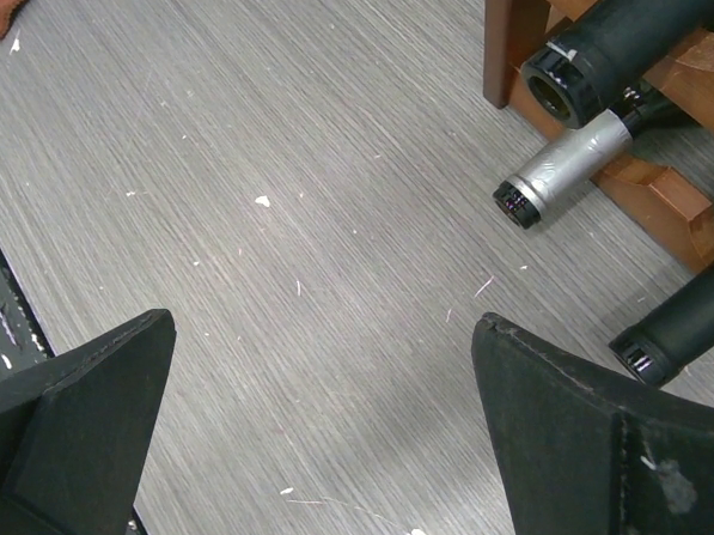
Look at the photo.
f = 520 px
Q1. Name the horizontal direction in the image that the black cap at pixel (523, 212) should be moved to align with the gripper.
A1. Left

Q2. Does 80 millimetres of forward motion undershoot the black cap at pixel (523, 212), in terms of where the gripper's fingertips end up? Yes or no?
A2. Yes

